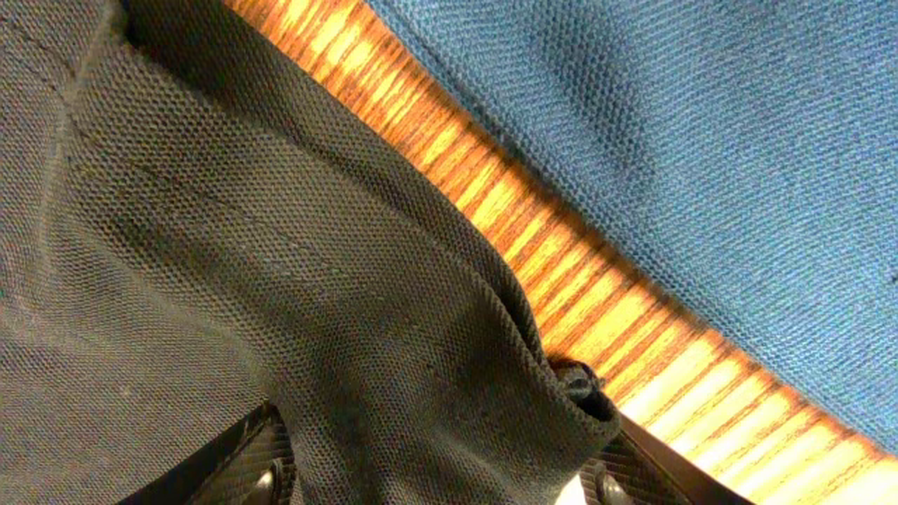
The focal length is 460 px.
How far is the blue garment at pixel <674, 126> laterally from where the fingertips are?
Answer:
About 3.7 centimetres to the right, I think.
